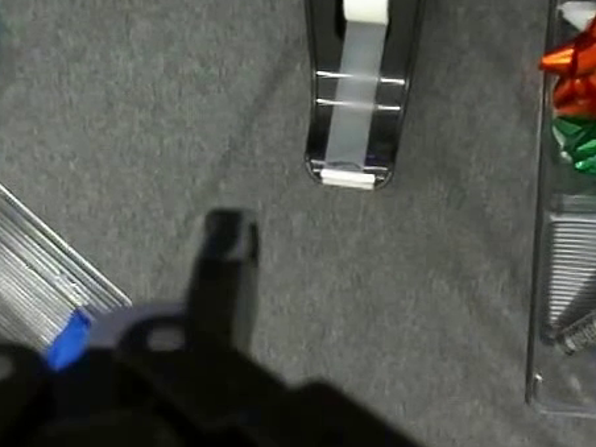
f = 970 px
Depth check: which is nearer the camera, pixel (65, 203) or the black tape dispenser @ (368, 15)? the black tape dispenser @ (368, 15)
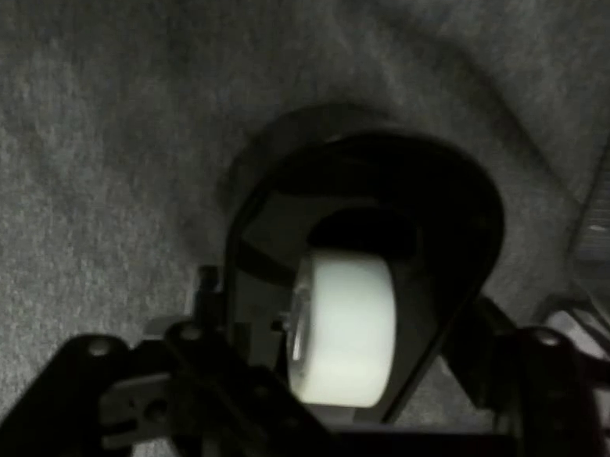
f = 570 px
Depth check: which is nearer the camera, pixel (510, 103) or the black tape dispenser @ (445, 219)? the black tape dispenser @ (445, 219)
